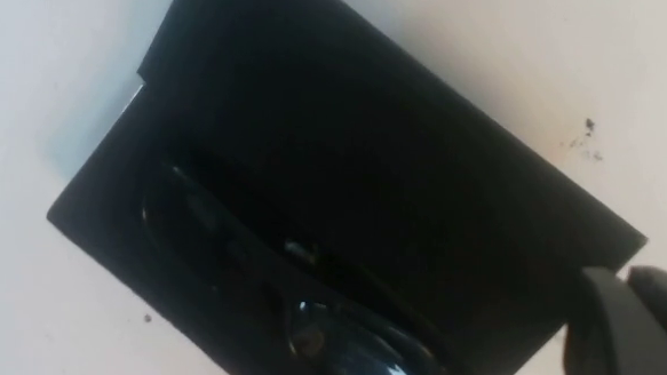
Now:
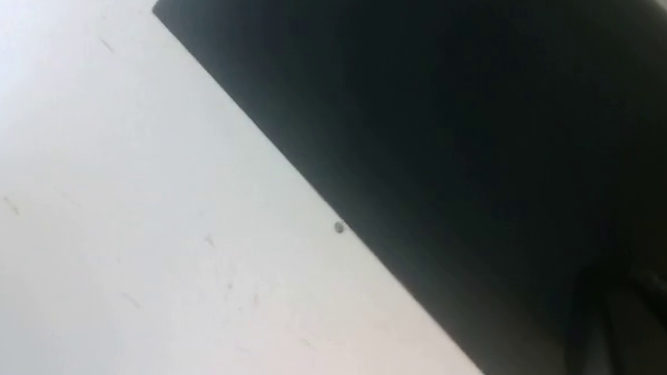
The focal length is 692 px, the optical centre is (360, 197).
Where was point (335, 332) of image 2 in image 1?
out of view
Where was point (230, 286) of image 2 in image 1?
[66, 365]
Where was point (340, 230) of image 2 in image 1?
[154, 314]
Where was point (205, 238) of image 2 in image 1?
[47, 330]
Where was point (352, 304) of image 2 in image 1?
[161, 367]
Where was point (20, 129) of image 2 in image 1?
out of view
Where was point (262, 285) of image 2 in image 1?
[92, 361]
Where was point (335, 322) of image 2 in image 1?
out of view
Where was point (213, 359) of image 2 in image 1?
out of view
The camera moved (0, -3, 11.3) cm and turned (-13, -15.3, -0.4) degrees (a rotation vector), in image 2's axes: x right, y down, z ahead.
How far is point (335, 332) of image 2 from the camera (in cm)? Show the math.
In image 1: out of view, so can't triangulate
Estimated depth ≈ 21.2 cm
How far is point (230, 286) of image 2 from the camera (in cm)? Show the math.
In image 1: (66, 365)
Lens distortion: small
Without the rotation = (66, 365) rotated by (13, 15.3, 0.4) degrees = (271, 197)
Shift in y = 197 − 286 = -89 px
Pixels from centre = 197 − 197 = 0 px
Depth = (focal length × move down − pixels from centre × move ahead) ÷ shift = (692 × (-3) − 0 × 11.3) ÷ (-89) = (-2076 − 0) ÷ (-89) = -2076 ÷ (-89) = 23.3 cm
